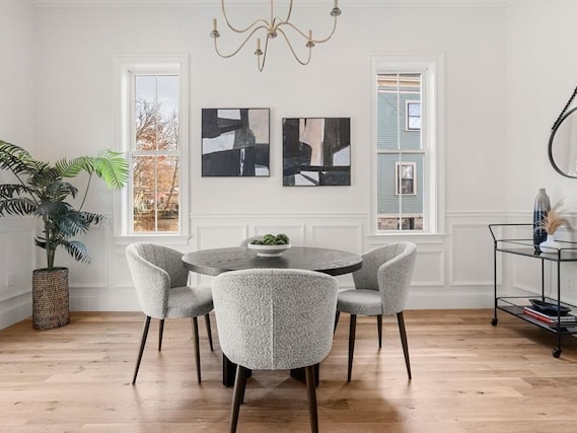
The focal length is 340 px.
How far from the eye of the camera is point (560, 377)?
85.9 inches

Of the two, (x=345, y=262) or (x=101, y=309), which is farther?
(x=101, y=309)

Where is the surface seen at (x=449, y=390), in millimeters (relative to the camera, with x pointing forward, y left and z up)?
(2028, -949, -1027)

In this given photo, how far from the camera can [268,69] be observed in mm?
3563

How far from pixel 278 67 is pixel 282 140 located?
2.49ft

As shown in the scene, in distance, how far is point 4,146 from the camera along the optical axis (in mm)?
2782

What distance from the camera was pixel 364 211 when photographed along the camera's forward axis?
361cm

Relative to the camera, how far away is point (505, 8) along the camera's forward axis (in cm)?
364

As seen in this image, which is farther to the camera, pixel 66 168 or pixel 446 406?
pixel 66 168

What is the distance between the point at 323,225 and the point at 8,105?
323cm

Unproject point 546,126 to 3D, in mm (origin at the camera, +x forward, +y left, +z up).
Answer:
(3202, -2384, 836)

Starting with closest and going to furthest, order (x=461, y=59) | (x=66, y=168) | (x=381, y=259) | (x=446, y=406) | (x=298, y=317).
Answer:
(x=298, y=317)
(x=446, y=406)
(x=381, y=259)
(x=66, y=168)
(x=461, y=59)

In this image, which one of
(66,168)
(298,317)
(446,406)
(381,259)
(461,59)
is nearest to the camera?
(298,317)

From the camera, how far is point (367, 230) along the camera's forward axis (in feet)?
11.8

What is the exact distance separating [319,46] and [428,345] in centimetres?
301

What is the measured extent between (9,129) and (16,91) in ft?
1.31

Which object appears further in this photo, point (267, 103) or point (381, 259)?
point (267, 103)

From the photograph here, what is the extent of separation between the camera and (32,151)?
3.47 metres

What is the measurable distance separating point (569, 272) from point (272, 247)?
2.57 metres

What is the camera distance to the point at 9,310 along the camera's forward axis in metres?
3.13

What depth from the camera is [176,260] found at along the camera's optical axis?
8.58ft

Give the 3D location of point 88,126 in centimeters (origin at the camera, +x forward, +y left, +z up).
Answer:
(353, 208, 94)

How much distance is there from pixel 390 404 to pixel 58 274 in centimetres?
296
